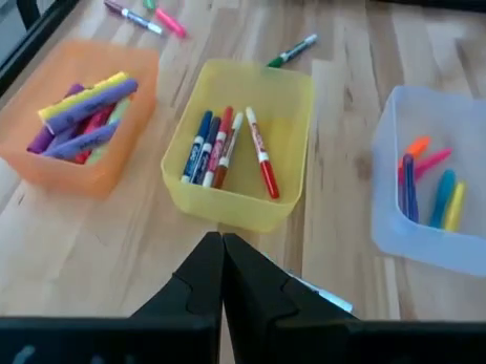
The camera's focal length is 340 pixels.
Operator: Would turning the camera right reduce the error in centring the orange bin near (82, 62)?
Robot: no
Operator: Which side of the orange bin near (82, 62) would you tap to send it toward the middle of the picture, left or right?
Robot: left
